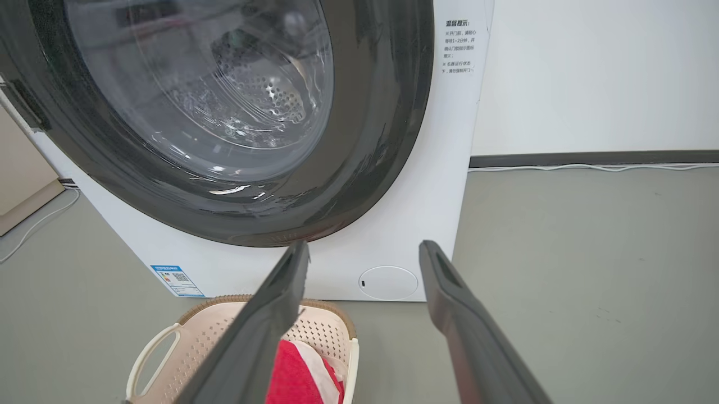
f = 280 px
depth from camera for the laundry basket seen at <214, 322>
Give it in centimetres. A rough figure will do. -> 45 centimetres.
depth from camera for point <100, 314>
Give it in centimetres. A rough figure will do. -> 62 centimetres.
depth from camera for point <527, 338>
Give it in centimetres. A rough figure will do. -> 48 centimetres.
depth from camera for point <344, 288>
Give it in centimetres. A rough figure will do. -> 54 centimetres.
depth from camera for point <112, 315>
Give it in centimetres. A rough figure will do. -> 61 centimetres.
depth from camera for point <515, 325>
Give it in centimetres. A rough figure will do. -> 50 centimetres.
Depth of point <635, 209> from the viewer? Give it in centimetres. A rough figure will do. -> 68 centimetres.
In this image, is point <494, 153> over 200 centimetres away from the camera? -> No.
